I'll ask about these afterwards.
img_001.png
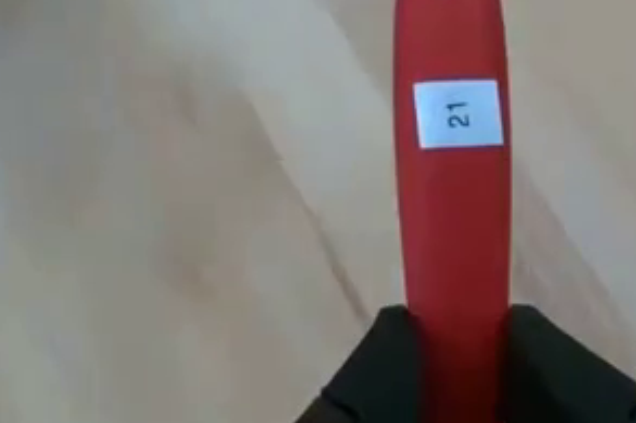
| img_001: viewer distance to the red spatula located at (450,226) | 10.3cm |
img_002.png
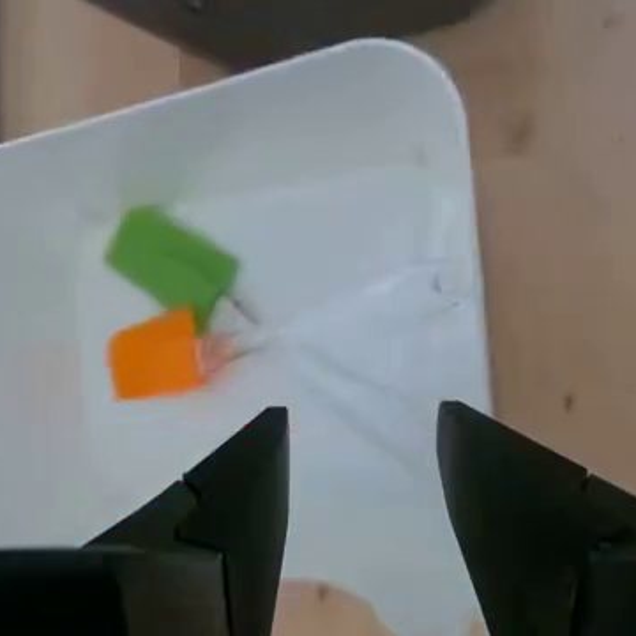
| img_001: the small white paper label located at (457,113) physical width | 1.3cm |
